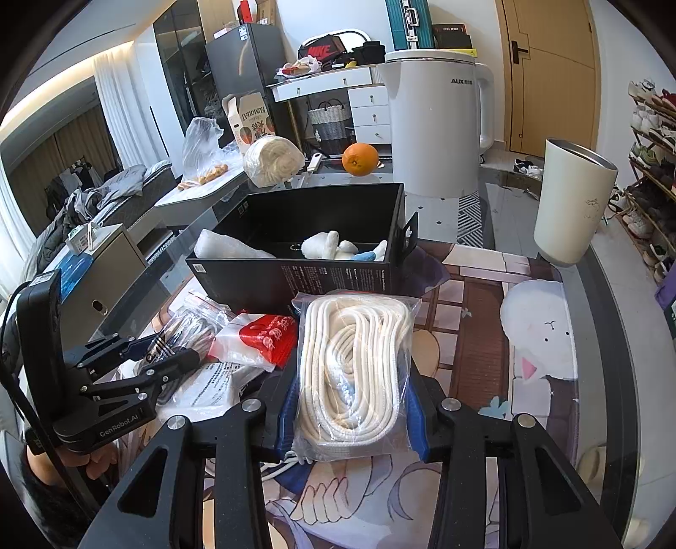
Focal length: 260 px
1. What is the distance between the camera and the smooth printed mat at 478,338? Reply in plain English.
The distance between the lens and the smooth printed mat at 478,338 is 18.5 centimetres.
2. What's the spatial distance between the spot at 230,265 and the spot at 311,337? Reply in plain English.
The estimated distance from the spot at 311,337 to the spot at 230,265 is 11.0 centimetres.
3. Where along the depth axis is the spot at 230,265, counting from the camera? Reply in plain English.
The spot at 230,265 is at a depth of 18.4 centimetres.
